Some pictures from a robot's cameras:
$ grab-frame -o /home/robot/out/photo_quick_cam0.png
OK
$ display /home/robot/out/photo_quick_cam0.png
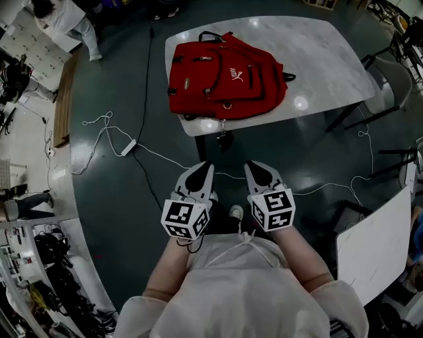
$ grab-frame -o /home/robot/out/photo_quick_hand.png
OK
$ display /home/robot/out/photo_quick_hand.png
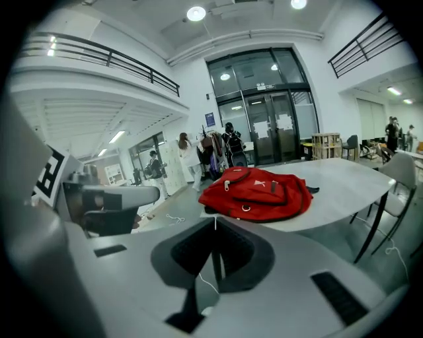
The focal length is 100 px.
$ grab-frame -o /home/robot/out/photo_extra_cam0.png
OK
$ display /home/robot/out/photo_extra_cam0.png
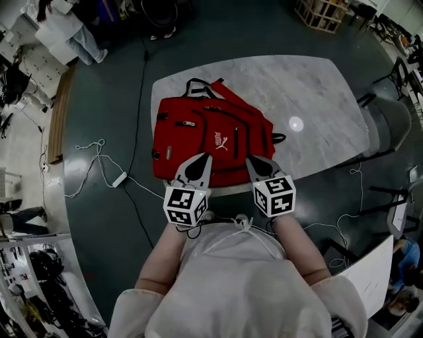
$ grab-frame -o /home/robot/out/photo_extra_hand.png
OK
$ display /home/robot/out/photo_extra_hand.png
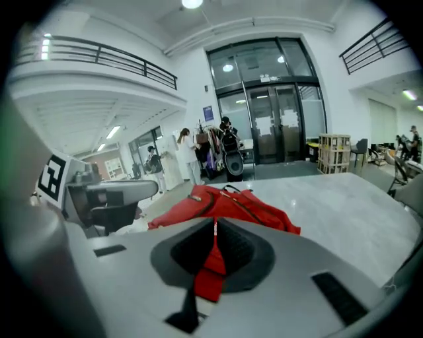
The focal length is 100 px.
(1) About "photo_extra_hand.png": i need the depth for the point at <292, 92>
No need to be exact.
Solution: 2.1m.
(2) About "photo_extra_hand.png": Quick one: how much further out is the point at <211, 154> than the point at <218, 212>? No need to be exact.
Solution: 2.4m.
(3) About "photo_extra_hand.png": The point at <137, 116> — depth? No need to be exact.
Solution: 2.9m.
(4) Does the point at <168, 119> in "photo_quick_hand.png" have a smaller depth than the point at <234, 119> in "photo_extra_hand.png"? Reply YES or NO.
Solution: NO.
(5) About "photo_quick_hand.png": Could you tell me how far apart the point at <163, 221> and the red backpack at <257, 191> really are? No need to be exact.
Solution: 2.1m.
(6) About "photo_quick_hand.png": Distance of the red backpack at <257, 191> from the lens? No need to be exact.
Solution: 0.4m.
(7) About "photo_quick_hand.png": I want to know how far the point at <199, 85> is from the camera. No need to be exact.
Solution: 2.9m.
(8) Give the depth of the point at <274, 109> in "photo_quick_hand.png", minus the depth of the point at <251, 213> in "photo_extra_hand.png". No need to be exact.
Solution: 2.5m.
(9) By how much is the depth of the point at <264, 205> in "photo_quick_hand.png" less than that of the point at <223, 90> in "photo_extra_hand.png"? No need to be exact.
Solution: 2.4m.
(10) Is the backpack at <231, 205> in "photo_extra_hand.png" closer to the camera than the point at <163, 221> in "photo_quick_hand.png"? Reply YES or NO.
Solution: YES.
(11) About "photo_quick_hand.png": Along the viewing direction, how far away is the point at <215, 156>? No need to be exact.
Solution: 2.9m.
